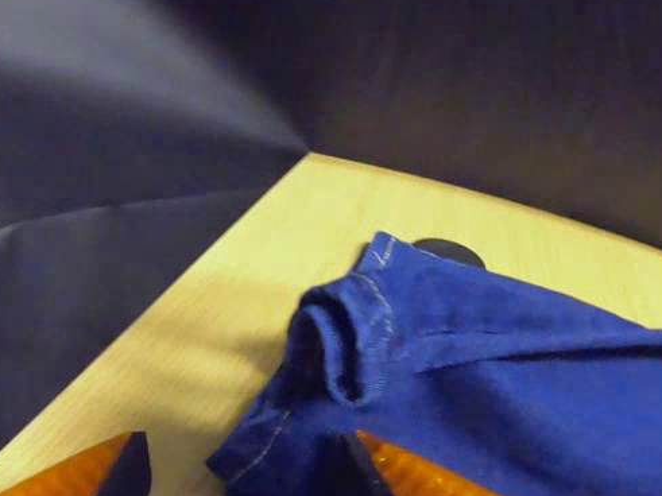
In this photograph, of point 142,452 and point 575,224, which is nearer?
point 142,452

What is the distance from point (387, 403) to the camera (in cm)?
17.5

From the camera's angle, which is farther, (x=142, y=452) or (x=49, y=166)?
(x=49, y=166)

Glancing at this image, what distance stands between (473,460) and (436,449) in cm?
1.8

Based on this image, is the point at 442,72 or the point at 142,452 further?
the point at 442,72

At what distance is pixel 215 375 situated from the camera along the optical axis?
18.9 cm

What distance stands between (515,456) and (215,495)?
0.413 ft

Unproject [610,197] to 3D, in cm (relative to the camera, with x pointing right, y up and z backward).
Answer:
(25.7, 5.2, -33.1)

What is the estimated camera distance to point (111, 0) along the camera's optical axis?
0.274 m

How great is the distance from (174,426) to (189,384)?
0.025 m

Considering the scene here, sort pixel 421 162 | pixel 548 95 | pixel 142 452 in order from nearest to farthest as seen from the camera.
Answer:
pixel 142 452
pixel 548 95
pixel 421 162

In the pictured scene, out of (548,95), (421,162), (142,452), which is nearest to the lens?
(142,452)

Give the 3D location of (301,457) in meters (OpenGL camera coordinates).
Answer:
(-0.008, -0.090, -0.147)

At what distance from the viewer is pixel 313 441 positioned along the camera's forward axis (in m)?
0.152

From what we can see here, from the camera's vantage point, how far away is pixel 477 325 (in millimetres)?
217

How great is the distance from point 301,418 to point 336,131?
30.1cm

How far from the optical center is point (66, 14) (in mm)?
268

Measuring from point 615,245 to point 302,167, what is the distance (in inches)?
12.46

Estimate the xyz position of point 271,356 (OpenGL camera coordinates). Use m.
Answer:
(-0.028, -0.062, -0.207)

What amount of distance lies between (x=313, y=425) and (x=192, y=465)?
5.3 cm

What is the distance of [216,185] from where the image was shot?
1.365ft

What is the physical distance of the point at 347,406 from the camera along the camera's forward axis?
6.45 inches

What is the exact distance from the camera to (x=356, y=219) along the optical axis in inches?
12.88
